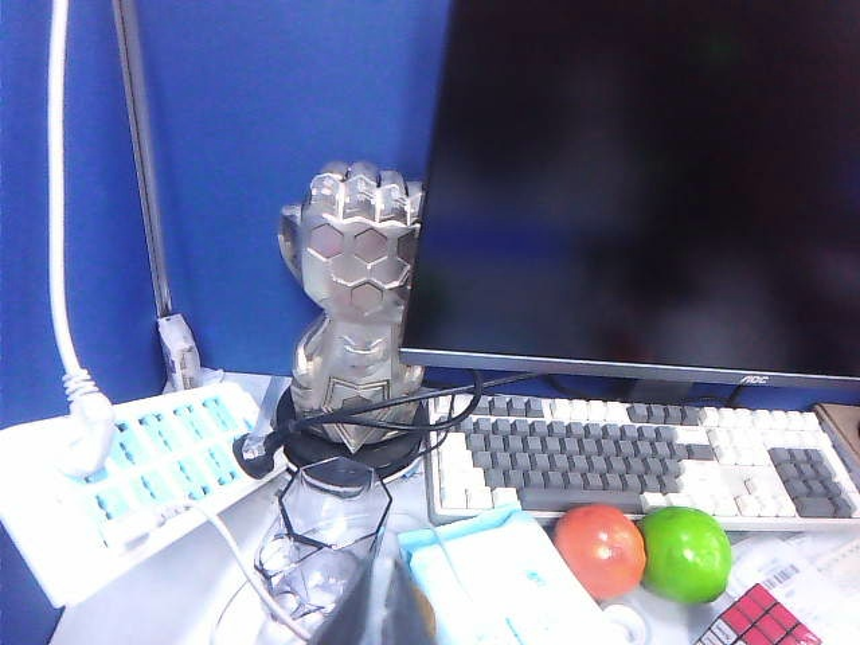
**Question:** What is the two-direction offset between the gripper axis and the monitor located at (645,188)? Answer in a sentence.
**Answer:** It's 14.0 centimeters right and 3.7 centimeters down in the gripper's frame.

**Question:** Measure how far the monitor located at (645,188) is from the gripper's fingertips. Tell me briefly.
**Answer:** Looks like 36.0 centimeters.

